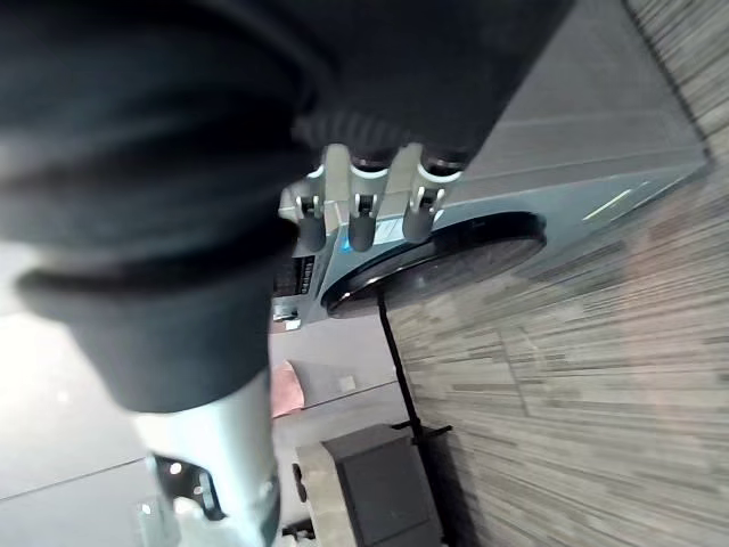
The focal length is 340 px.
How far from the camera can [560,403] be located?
3.592 feet

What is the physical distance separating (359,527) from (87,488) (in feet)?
3.821

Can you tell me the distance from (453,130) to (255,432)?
12.6 centimetres

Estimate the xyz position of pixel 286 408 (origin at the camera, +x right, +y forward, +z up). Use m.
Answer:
(-0.376, 1.895, -0.670)

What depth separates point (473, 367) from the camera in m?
1.560

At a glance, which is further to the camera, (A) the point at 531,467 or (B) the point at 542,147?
(A) the point at 531,467

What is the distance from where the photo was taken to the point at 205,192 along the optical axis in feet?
0.158

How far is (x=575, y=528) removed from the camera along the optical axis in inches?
46.90

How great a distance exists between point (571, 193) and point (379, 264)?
1.081ft

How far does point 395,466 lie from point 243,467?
159.5 centimetres

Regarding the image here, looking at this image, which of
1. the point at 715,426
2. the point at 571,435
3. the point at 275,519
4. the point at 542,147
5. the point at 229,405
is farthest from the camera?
the point at 571,435

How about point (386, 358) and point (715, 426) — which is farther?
point (386, 358)

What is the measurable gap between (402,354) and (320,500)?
1179 millimetres

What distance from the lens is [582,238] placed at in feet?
2.818

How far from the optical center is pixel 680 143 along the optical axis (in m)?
0.575

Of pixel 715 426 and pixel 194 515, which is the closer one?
pixel 194 515

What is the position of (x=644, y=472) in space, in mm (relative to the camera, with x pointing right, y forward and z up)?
(738, 870, -475)

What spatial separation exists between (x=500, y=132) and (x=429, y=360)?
1.664m

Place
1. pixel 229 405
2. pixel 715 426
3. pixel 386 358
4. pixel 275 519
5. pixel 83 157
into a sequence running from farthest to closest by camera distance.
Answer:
pixel 386 358
pixel 715 426
pixel 275 519
pixel 229 405
pixel 83 157

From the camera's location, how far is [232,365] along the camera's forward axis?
7.8 cm

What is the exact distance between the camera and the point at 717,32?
0.510 m

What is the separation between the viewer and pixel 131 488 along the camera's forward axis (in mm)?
1482

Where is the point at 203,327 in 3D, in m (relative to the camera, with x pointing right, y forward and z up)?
(-0.028, 0.063, -0.008)
